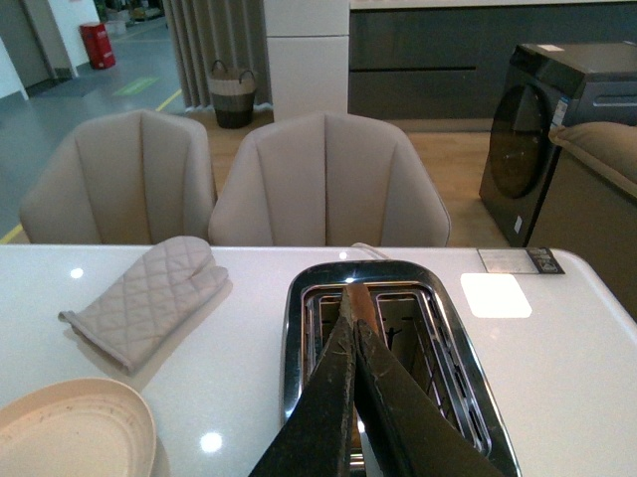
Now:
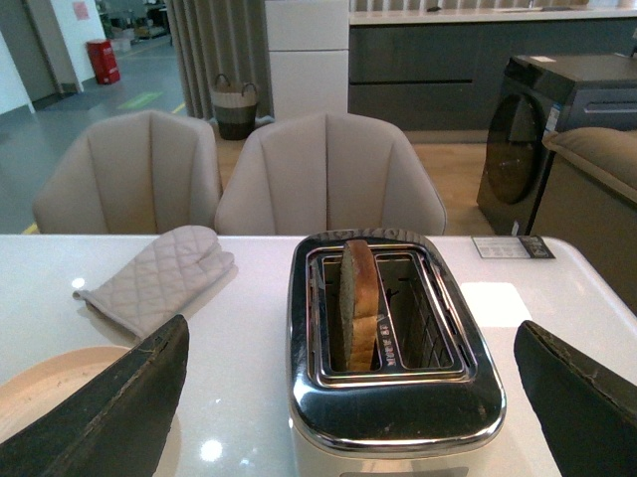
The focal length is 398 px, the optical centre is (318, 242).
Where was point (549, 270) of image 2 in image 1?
[559, 287]
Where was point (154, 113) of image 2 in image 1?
[145, 113]
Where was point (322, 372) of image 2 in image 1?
hidden
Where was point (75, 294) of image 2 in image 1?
[60, 315]
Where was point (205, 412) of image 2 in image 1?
[196, 452]
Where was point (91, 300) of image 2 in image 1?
[76, 324]
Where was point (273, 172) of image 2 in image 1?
[269, 177]
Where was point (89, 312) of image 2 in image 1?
[74, 335]
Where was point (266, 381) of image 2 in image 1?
[260, 414]
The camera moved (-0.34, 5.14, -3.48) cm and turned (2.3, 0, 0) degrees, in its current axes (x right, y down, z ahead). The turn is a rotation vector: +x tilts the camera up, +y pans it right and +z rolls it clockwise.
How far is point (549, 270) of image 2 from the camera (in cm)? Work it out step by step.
Same point in image 1: (559, 287)
Lens distortion: small
Without the rotation = (559, 287) rotated by (-2.3, 0, 0) degrees = (560, 303)
Parallax in y = 303 - 270 = 33 px
Pixels from centre = 303 - 242 = 61 px
Depth = (focal length * move down - pixels from centre * move ahead) / parallax = (398 * 5.14 - 61 * (-3.48)) / 33 = (2045.72 - (-212.28)) / 33 = 2258 / 33 = 68.4 cm
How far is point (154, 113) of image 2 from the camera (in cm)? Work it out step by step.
Same point in image 1: (145, 113)
Lens distortion: small
Without the rotation = (145, 113) rotated by (-2.3, 0, 0) degrees = (147, 130)
Parallax in y = 130 - 113 = 17 px
Pixels from centre = 130 - 242 = -112 px
Depth = (focal length * move down - pixels from centre * move ahead) / parallax = (398 * 5.14 - (-112) * (-3.48)) / 17 = (2045.72 - 389.76) / 17 = 1655.96 / 17 = 97.4 cm
